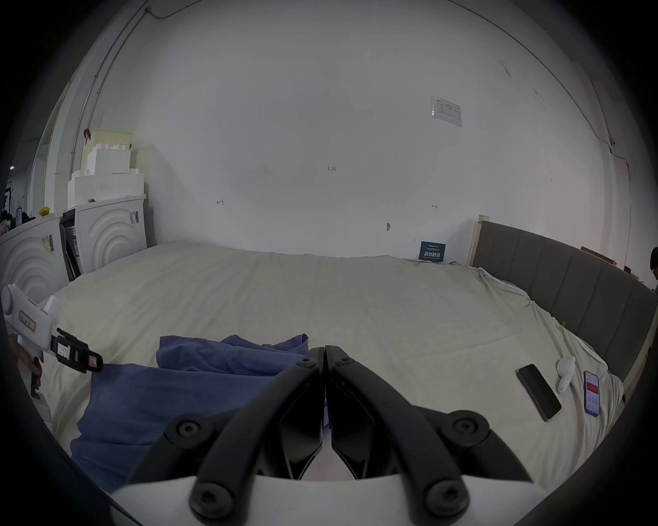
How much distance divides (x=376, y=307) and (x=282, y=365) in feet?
1.164

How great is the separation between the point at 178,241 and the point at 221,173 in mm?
530

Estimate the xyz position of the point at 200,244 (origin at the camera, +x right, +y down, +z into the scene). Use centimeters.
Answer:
(-79.2, -11.6, 102.9)

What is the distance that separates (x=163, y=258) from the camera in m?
0.723

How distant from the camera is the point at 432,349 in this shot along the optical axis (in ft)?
1.211

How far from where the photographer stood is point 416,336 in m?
0.418

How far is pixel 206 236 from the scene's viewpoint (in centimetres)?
106.7

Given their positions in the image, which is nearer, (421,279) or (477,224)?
(421,279)

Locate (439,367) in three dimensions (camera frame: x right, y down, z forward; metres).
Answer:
(0.223, 0.210, 0.318)

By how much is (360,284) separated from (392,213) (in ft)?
1.808

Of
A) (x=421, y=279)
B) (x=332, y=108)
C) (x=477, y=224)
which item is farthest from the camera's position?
(x=477, y=224)

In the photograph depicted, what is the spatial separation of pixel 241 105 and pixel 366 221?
1021 millimetres

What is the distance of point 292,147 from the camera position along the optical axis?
92.0 centimetres

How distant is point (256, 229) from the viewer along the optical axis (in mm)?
1058

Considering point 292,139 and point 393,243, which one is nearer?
point 292,139

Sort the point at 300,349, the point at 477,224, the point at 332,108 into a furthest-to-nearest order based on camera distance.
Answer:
the point at 477,224
the point at 332,108
the point at 300,349

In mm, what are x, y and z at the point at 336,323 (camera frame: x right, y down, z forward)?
(18, 145, 457)

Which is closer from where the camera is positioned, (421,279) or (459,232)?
(421,279)

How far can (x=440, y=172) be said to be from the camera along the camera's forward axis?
0.948m

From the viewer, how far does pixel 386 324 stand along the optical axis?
46.3 centimetres

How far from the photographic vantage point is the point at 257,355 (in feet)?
0.829

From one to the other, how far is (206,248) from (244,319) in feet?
2.477

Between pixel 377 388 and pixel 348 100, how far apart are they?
47.92 inches
